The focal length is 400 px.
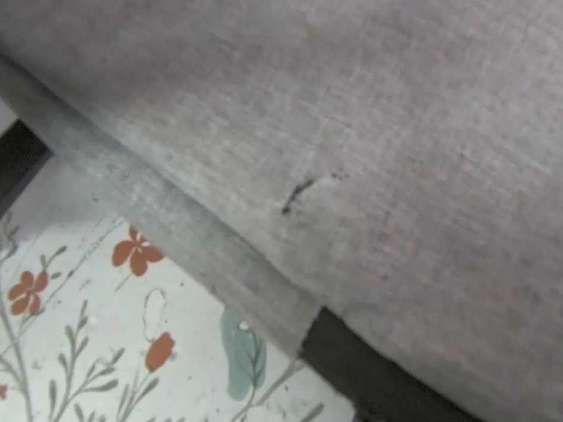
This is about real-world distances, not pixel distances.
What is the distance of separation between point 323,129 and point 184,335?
0.071 meters

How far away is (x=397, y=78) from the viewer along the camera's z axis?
2.99 inches

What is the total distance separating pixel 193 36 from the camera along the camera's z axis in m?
0.097

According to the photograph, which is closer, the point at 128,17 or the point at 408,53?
the point at 408,53

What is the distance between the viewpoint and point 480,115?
70 millimetres

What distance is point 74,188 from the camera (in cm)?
14.8

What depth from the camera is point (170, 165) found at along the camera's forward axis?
0.092 metres

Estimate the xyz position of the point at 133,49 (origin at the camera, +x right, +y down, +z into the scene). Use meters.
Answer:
(-0.032, -0.035, 0.103)

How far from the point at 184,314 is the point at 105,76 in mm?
61

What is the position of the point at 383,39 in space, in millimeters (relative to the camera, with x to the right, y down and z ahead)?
(21, -33, 78)

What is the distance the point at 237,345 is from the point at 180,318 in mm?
19

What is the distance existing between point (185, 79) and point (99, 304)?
0.072 m

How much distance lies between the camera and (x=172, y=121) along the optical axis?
95 millimetres

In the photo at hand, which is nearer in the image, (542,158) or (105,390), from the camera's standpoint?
(542,158)

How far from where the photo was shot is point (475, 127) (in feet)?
0.229

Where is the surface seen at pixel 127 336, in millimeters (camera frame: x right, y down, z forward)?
(-40, 32, 130)

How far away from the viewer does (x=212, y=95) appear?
92 mm

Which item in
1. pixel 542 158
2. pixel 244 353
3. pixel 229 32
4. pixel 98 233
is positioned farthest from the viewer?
pixel 98 233

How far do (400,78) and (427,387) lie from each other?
0.178ft

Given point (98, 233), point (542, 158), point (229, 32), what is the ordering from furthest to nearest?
1. point (98, 233)
2. point (229, 32)
3. point (542, 158)

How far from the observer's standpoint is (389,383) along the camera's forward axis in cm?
7.1

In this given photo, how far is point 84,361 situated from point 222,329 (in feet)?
0.133

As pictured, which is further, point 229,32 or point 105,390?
point 105,390
